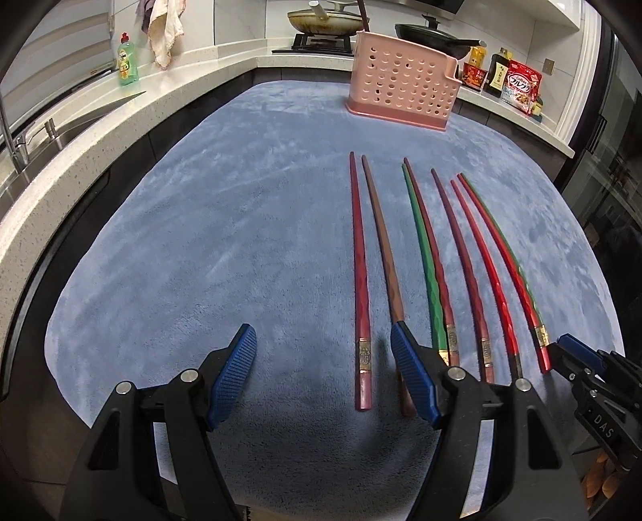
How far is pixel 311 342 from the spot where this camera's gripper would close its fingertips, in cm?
1.2

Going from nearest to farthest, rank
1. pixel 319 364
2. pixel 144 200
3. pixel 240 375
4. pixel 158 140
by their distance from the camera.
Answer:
pixel 240 375 < pixel 319 364 < pixel 144 200 < pixel 158 140

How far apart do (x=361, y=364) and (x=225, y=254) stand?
4.43 inches

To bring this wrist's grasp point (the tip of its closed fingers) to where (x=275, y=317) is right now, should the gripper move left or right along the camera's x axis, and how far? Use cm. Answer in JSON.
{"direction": "left", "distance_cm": 2.6}

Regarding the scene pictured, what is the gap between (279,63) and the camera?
56.4cm

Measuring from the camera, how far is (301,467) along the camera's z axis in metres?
0.089

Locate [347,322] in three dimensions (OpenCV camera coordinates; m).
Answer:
(0.015, 0.036, 0.140)

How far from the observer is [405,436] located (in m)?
0.101

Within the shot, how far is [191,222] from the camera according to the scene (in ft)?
0.577

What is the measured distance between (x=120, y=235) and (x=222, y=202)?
0.332ft

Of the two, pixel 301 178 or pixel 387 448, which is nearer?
pixel 387 448

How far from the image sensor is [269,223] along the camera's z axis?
0.593 ft

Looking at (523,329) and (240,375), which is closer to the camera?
(240,375)

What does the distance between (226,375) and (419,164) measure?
0.935 ft

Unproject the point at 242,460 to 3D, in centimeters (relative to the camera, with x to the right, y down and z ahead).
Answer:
(-3.9, 10.0, 8.7)

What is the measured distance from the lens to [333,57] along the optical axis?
0.551 meters

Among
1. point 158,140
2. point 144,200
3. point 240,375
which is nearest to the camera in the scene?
point 240,375

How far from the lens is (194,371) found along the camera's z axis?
0.074 metres

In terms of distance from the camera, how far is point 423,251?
0.581ft

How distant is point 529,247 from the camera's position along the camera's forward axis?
7.96 inches

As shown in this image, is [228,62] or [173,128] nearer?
[173,128]

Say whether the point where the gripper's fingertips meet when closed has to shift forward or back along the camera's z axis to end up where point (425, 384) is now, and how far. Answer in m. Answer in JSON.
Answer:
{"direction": "back", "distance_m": 0.057}

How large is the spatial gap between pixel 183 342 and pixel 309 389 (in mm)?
76

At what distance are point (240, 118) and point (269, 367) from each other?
34.2 cm

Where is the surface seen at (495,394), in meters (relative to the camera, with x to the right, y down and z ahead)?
(0.063, 0.049, 0.063)

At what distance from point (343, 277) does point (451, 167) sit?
0.235 metres

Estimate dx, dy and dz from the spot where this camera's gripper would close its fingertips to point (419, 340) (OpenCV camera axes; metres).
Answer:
(0.059, 0.014, 0.005)
